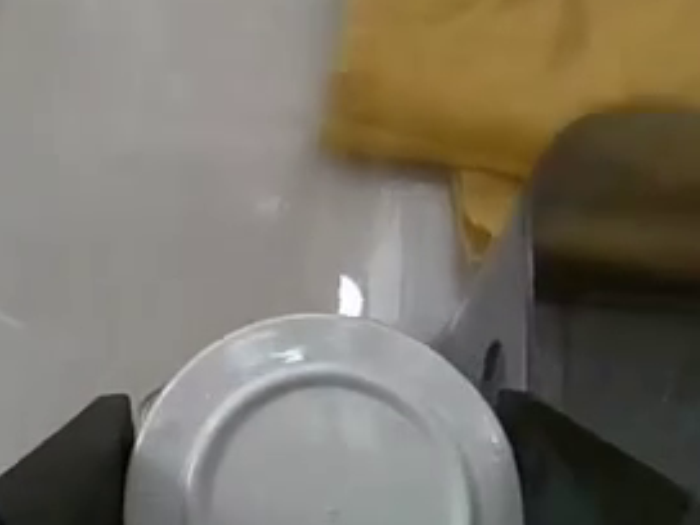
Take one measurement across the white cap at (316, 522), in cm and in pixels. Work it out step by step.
Physical size ≈ 4.2 cm
Opposite edges: (127, 522), (521, 522)
Size in the image = 521 - 127 = 394 px
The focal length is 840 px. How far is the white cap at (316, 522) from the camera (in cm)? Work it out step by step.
Depth = focal length · physical size / size in the image = 840 · 4.2 / 394 = 9.0 cm
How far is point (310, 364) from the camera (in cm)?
8.9
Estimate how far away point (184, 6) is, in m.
0.25
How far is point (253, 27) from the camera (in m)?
0.25
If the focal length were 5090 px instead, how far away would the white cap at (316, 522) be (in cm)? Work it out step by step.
Depth = focal length · physical size / size in the image = 5090 · 4.2 / 394 = 54.3 cm
